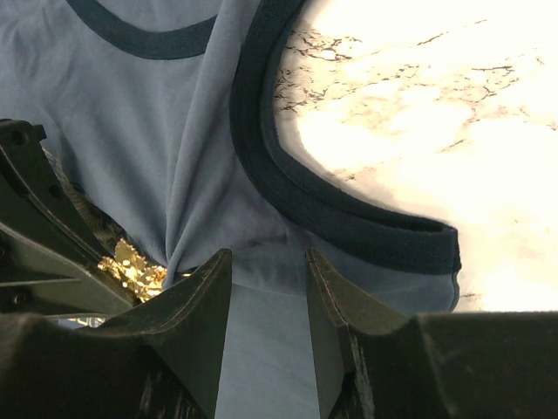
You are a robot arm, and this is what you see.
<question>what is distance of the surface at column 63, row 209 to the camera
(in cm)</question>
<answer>Close to 18 cm.</answer>
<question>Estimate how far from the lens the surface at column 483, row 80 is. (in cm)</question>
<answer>The camera is 13 cm from the surface at column 483, row 80.</answer>
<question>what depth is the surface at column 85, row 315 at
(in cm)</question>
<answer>About 18 cm.</answer>
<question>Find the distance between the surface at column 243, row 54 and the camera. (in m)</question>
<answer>0.17 m from the camera.</answer>
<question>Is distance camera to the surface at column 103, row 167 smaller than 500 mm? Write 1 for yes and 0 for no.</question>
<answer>1</answer>
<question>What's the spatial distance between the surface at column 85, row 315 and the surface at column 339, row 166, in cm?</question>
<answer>Roughly 16 cm in a straight line.</answer>
